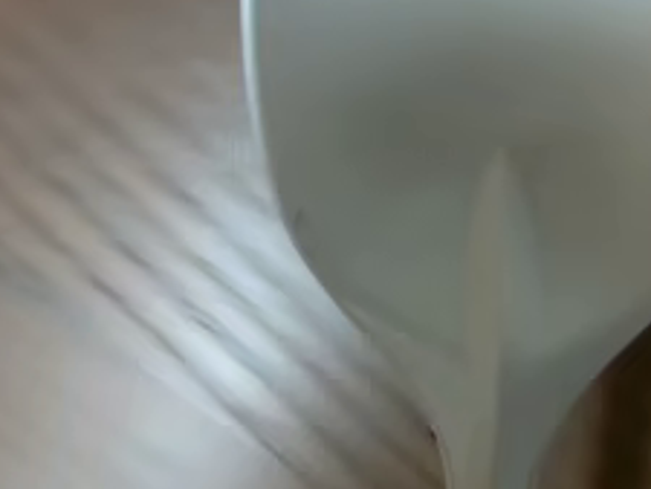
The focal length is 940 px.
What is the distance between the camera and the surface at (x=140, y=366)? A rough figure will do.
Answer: Looks like 16 cm.
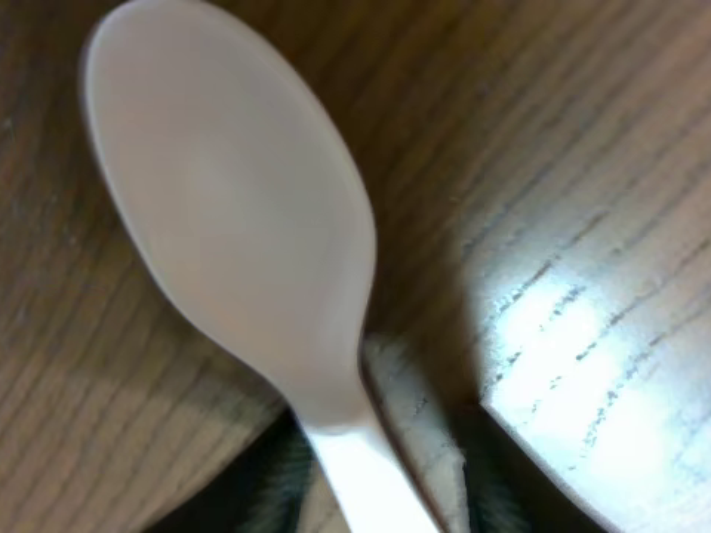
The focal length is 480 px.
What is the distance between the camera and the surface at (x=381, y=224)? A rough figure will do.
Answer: Looks like 8 cm.
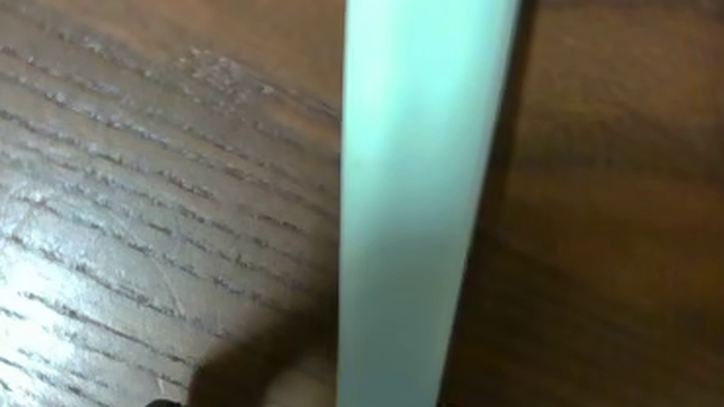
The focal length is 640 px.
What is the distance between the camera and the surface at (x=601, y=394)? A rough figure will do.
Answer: Looks like 10 cm.
